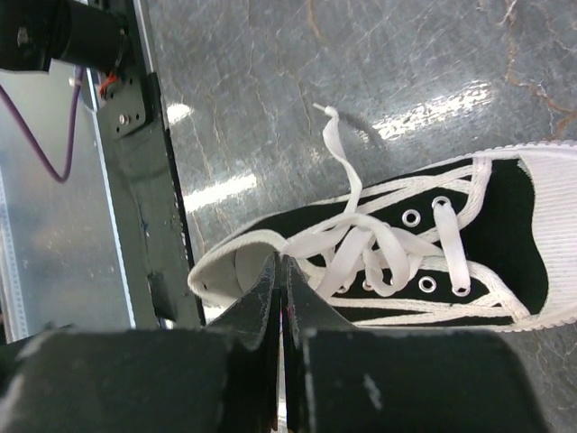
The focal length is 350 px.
distance camera the surface at (511, 42)
I need it in centimetres. Answer in JSON.
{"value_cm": 19.1}
Tell me if the surface at (510, 190) is beyond 34 cm from the camera. Answer in JSON.
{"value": false}
How distant is the surface at (511, 42) from the surface at (255, 162) in centimetres? Answer in JSON.
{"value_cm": 19.2}
Which is further into the scene, the surface at (165, 33) or the surface at (358, 228)? Answer in JSON.
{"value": "surface at (165, 33)"}
